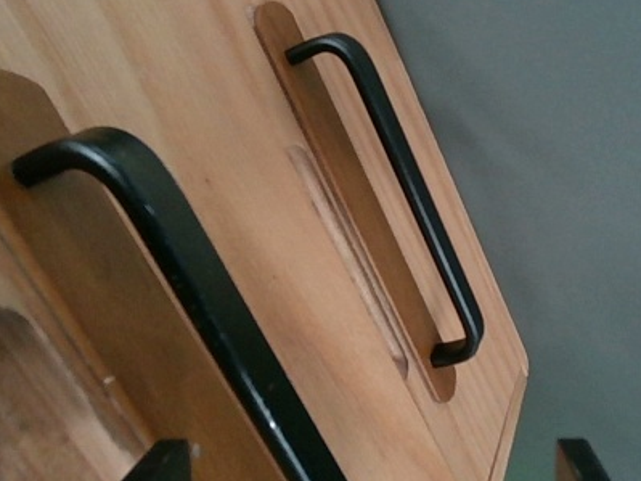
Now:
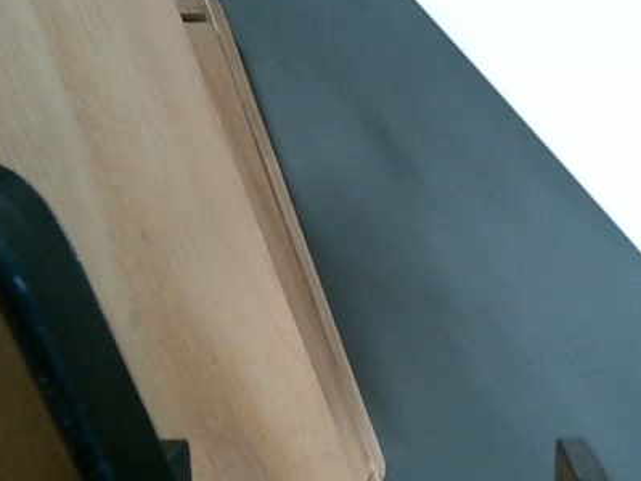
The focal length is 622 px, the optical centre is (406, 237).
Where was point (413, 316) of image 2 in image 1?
[555, 203]
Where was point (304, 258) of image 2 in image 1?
[439, 158]
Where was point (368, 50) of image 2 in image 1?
out of view
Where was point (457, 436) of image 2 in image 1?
[602, 319]
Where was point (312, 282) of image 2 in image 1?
[448, 182]
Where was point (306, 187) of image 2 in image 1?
[436, 86]
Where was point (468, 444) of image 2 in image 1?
[614, 325]
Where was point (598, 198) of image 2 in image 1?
out of view
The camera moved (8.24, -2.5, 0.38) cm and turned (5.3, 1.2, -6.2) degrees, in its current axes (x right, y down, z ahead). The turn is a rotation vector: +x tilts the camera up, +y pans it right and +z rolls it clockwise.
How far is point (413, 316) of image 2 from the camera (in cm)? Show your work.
In image 1: (555, 203)
Lens distortion: small
Without the rotation = (555, 203) rotated by (-5.3, -1.2, 6.2) degrees = (541, 276)
Disparity in x = 541 - 413 = 128 px
Pixels from centre = 541 - 406 = 135 px
Depth = (focal length * move right - pixels from centre * move ahead) / disparity = (622 * 8.24 - 135 * 0.38) / 128 = (5125.28 - 51.3) / 128 = 5073.98 / 128 = 39.6 cm
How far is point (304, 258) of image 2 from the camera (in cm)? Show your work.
In image 1: (439, 158)
Lens distortion: small
Without the rotation = (439, 158) rotated by (-5.3, -1.2, 6.2) degrees = (431, 219)
Disparity in x = 431 - 304 = 127 px
Pixels from centre = 431 - 406 = 25 px
Depth = (focal length * move right - pixels from centre * move ahead) / disparity = (622 * 8.24 - 25 * 0.38) / 127 = (5125.28 - 9.5) / 127 = 5115.78 / 127 = 40.3 cm
